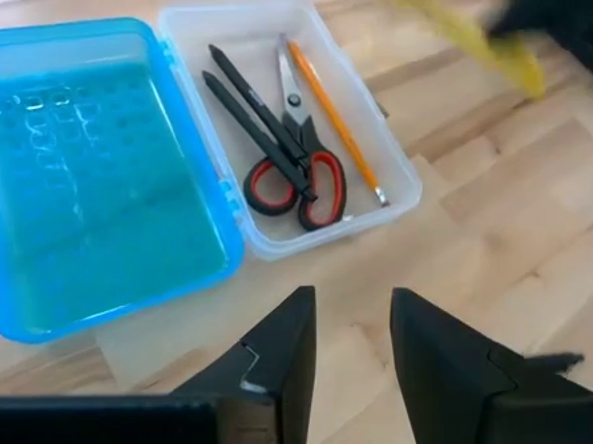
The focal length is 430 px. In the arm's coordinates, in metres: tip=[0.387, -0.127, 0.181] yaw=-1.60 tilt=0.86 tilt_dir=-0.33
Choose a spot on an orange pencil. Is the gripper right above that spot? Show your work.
Orange pencil: pixel (337, 120)
Where the gripper would land: (237, 382)
Error right in the image ~ 0.063 m
Error up in the image ~ 0.207 m
Image right, in the arm's axes = (cos(yaw), sin(yaw)) = (cos(-1.60), sin(-1.60)) = (-0.029, -1.000)
Image up, in the arm's axes = (-sin(yaw), cos(yaw)) = (1.000, -0.029)
Move = error right * image right + error up * image up = 0.063 * (-0.029, -1.000) + 0.207 * (1.000, -0.029) = (0.205, -0.069) m
New position = tip + move = (0.387, -0.127) + (0.205, -0.069) = (0.592, -0.196) m
Distance to move = sqrt(0.205**2 + (-0.069)**2) = 0.216 m
Lined up (within 0.02 m)? 0.216 >= 0.02, so no
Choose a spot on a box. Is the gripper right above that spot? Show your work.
Box: pixel (396, 181)
Where the gripper would land: (237, 382)
Error right in the image ~ 0.102 m
Error up in the image ~ 0.144 m
Image right, in the arm's axes = (cos(yaw), sin(yaw)) = (cos(-1.60), sin(-1.60)) = (-0.029, -1.000)
Image up, in the arm's axes = (-sin(yaw), cos(yaw)) = (1.000, -0.029)
Move = error right * image right + error up * image up = 0.102 * (-0.029, -1.000) + 0.144 * (1.000, -0.029) = (0.141, -0.106) m
New position = tip + move = (0.387, -0.127) + (0.141, -0.106) = (0.528, -0.233) m
Distance to move = sqrt(0.141**2 + (-0.106)**2) = 0.176 m
Lined up (within 0.02 m)? 0.176 >= 0.02, so no
